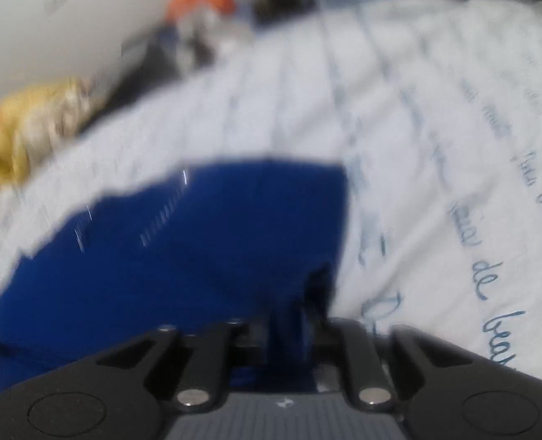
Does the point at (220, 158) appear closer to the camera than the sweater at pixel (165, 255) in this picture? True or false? False.
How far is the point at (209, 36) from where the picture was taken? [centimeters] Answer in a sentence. From the lens, the point at (209, 36) is about 61.2 cm away.
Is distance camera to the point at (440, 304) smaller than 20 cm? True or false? True.
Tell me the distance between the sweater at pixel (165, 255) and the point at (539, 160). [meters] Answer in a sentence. The actual distance between the sweater at pixel (165, 255) and the point at (539, 160) is close to 0.284 m.
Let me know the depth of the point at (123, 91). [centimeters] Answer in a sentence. Relative to the camera, the point at (123, 91) sits at a depth of 64.4 cm.
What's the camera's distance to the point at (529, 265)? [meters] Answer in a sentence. Measured from the camera, the point at (529, 265) is 0.121 m away.
